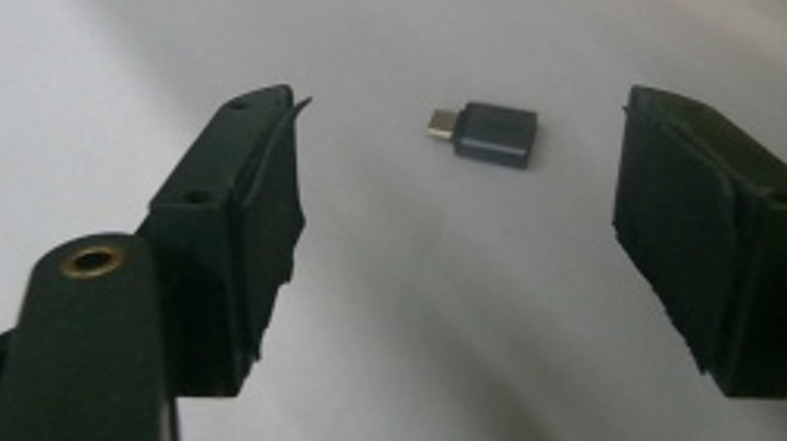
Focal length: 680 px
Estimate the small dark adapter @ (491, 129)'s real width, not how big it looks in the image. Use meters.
Roughly 0.014 m.
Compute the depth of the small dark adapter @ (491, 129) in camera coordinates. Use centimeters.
The camera is 16.8 cm from the small dark adapter @ (491, 129).
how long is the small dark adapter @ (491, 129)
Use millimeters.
Approximately 27 mm.
